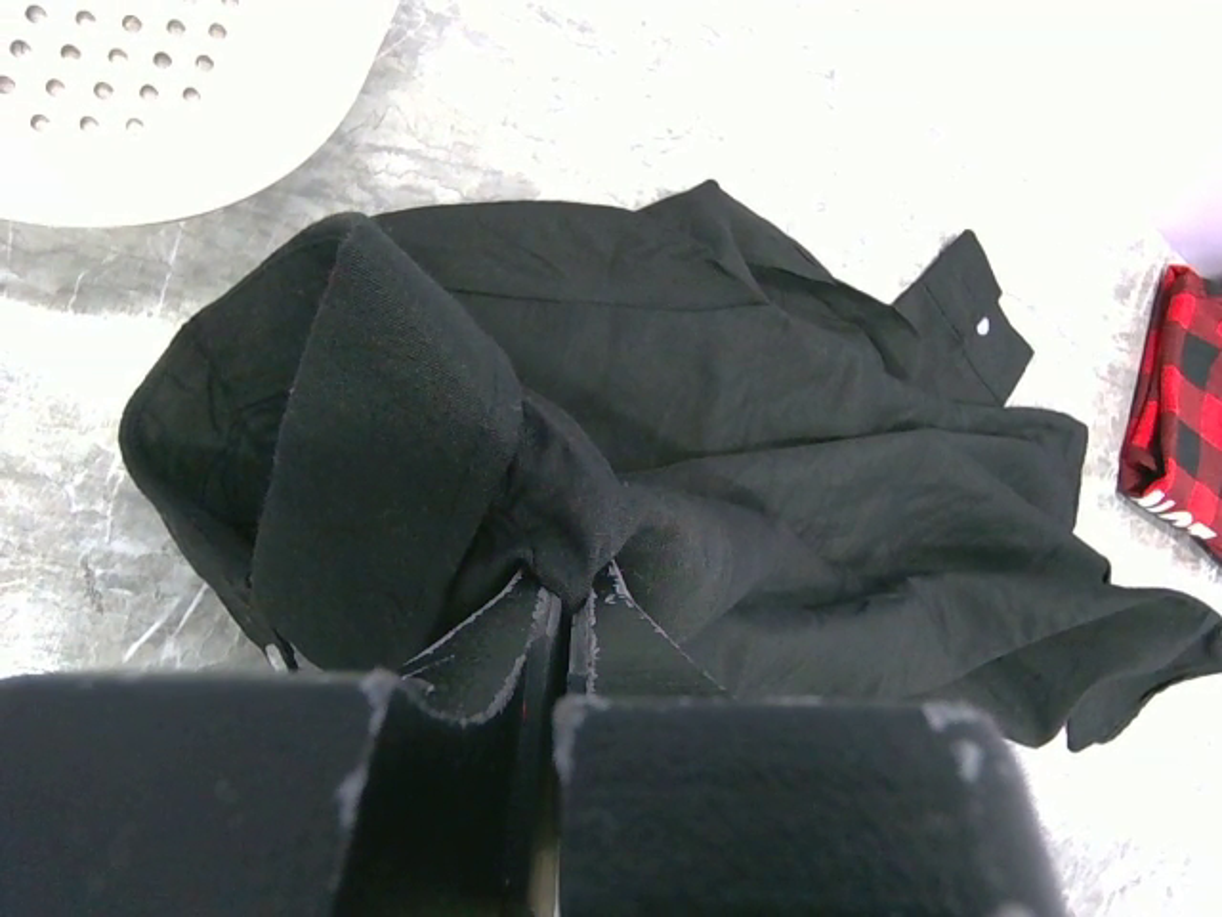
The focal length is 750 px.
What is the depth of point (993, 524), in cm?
43.3
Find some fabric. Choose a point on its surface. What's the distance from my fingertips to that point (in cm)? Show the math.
Where the fingertips would meet: pixel (578, 552), depth ≈ 14.9 cm
Fabric: pixel (1173, 438), depth ≈ 57.1 cm
Forward = object depth − fingertip depth = 57.1 − 14.9 = 42.2 cm
Right of the fingertips ≈ 44.2 cm
Down from the fingertips ≈ -3.7 cm
Straight-line distance = √(forward² + right² + down²) = √(42.2² + 44.2² + (-3.7)²) = 61.2 cm
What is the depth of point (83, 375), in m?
0.234
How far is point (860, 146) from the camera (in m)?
0.418
